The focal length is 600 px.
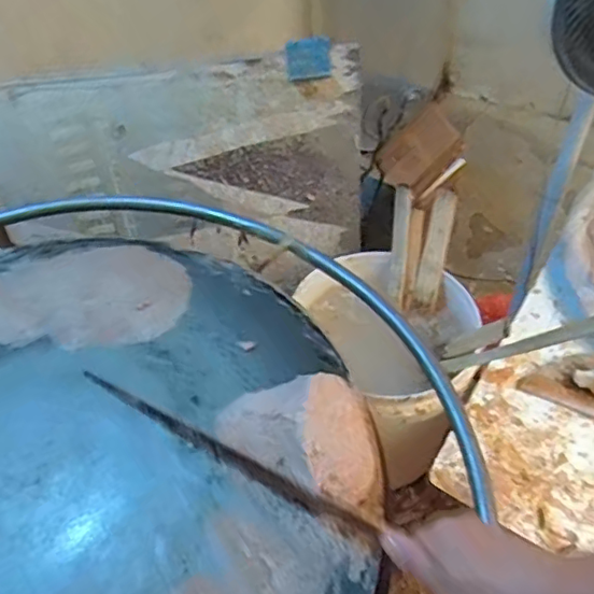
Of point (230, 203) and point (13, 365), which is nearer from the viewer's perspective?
point (13, 365)

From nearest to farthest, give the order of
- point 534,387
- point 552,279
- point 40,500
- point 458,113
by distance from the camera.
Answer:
point 40,500
point 534,387
point 552,279
point 458,113

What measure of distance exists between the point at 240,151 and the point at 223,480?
0.615 metres

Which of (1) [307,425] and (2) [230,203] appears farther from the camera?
(2) [230,203]

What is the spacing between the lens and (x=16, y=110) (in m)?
0.874

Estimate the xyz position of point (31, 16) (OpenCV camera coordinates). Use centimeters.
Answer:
(-41.5, -43.9, 94.2)

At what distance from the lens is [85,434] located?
57.2 centimetres

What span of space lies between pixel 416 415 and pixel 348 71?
54.1cm

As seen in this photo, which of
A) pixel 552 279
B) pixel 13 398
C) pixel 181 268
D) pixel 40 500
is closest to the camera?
pixel 40 500

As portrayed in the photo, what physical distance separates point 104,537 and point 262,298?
0.293 meters

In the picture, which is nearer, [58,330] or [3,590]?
[3,590]

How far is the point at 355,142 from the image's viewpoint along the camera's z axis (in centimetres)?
102.1

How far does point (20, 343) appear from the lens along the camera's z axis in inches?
25.62

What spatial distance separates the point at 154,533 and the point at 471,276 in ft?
5.357

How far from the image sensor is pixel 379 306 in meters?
0.704

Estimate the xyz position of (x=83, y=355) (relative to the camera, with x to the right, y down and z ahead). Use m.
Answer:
(-0.224, 0.061, 0.630)

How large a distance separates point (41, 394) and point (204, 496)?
205 mm

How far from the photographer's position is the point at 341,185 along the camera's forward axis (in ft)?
3.477

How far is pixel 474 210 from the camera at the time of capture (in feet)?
6.768

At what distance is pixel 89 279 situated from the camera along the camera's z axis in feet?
2.310

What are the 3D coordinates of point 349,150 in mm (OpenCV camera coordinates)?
(89, -250, 1026)

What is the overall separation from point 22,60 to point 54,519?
734 millimetres

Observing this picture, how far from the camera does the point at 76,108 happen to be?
2.927ft
